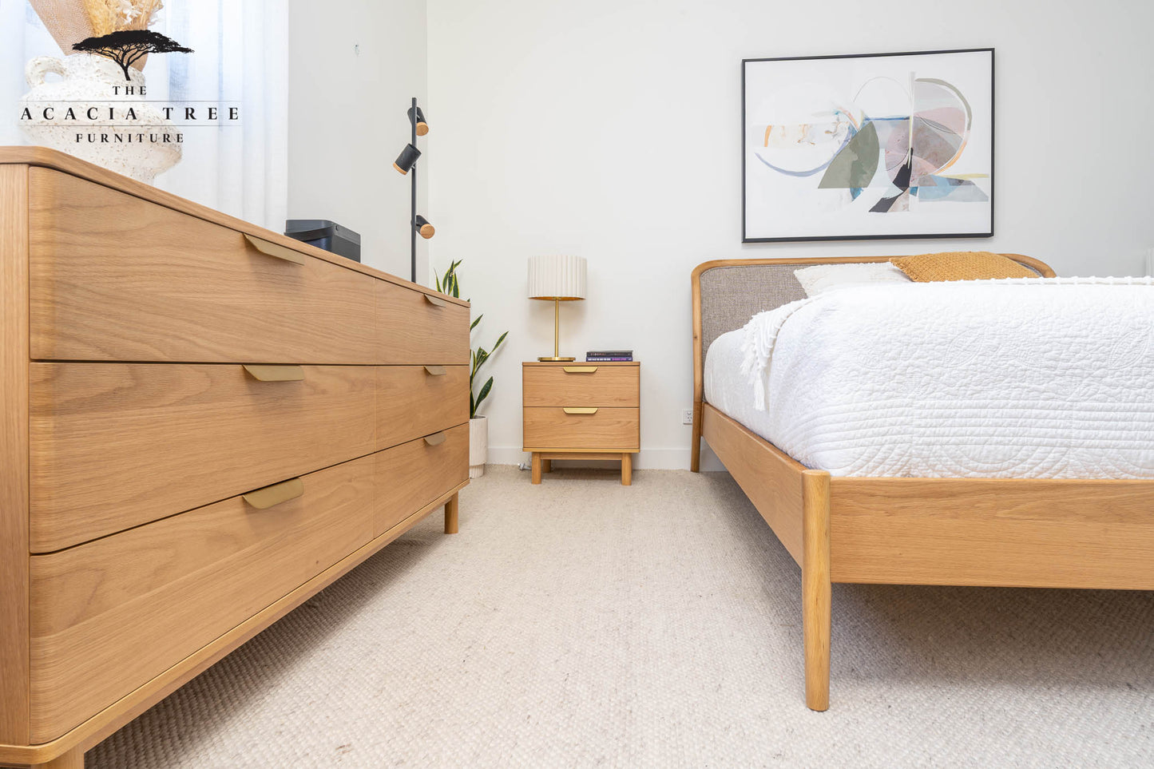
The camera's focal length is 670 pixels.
Query: What's the physical length of the mustard cushion?
Result: 1.9 ft
Query: The table lamp at [557, 287] less wide than 1 ft?
Result: yep
Query: I'd like to know the distance between the table lamp at [557, 287] and the upholstered headboard at [762, 292].
Result: 3.2 ft
Query: What does the upholstered headboard at [762, 292] measure lengthwise?
Result: 5.5 ft
Query: Can you tell me whether the upholstered headboard at [762, 292] or the mustard cushion is closer to the camera?
Result: the mustard cushion
Query: Longest visible extent of the table lamp at [557, 287]?
Result: 1.5 ft
Query: How far does the camera sit from the white pillow?
Result: 9.4 ft
